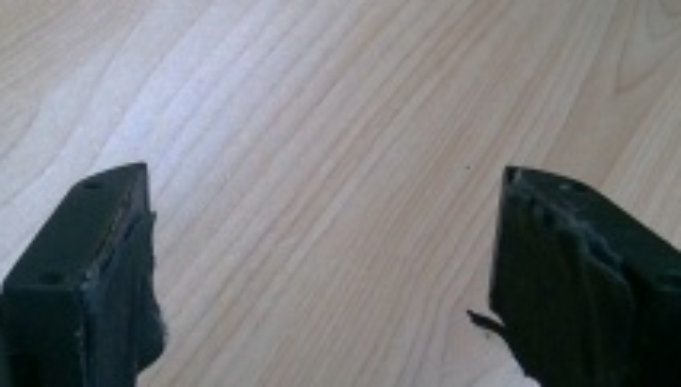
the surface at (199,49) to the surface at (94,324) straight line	0.139 m
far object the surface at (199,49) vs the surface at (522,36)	the surface at (522,36)
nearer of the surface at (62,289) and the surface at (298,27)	the surface at (62,289)
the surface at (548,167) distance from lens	0.226 m
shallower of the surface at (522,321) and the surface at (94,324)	the surface at (94,324)
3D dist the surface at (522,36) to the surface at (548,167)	0.048 m
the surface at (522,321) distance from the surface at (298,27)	0.136 m
